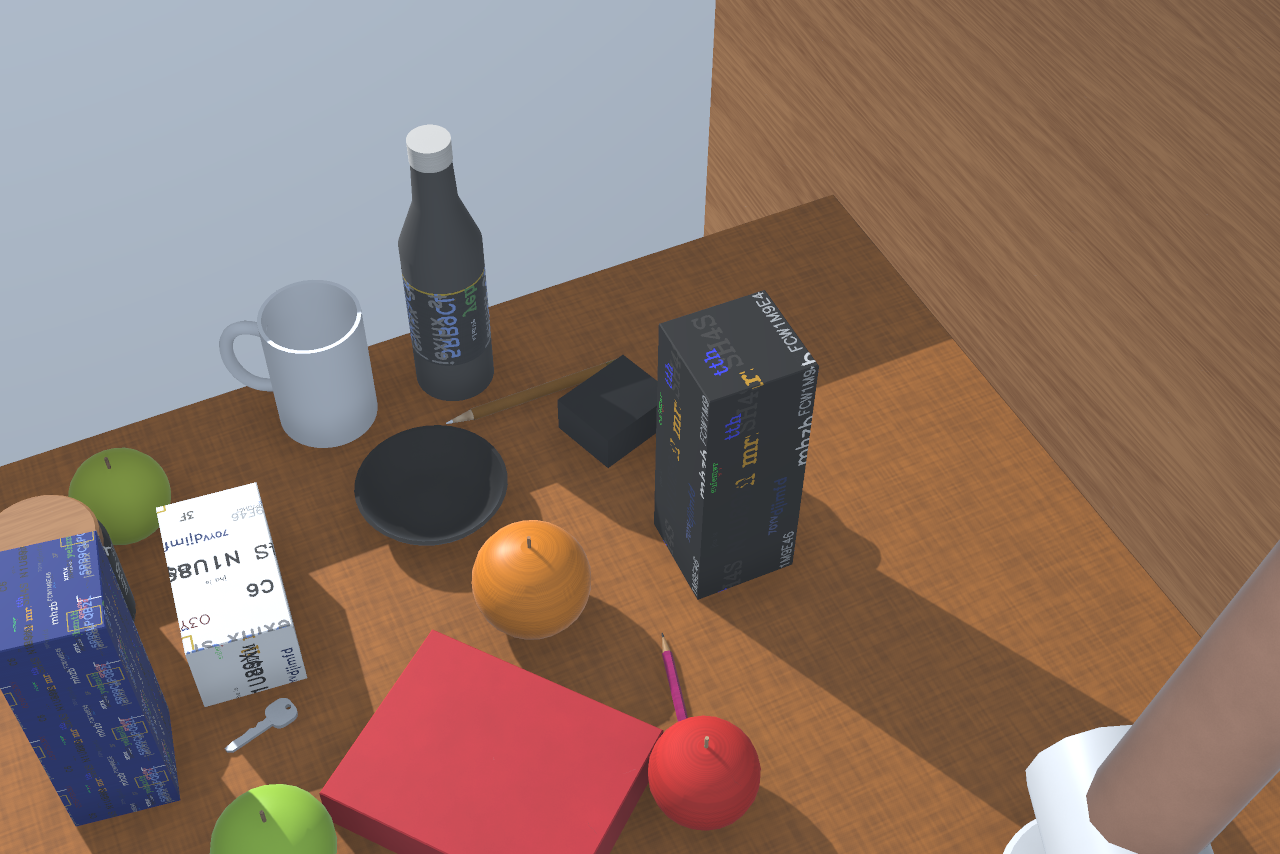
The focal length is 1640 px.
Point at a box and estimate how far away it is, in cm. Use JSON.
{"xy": [731, 441], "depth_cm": 101.3}
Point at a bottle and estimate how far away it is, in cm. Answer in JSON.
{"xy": [444, 275], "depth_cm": 114.9}
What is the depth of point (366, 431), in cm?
122.9
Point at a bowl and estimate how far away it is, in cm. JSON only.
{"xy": [431, 485], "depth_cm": 119.1}
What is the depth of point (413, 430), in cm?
119.8
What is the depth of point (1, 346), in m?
1.44
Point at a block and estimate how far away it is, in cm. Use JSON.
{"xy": [611, 411], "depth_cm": 120.2}
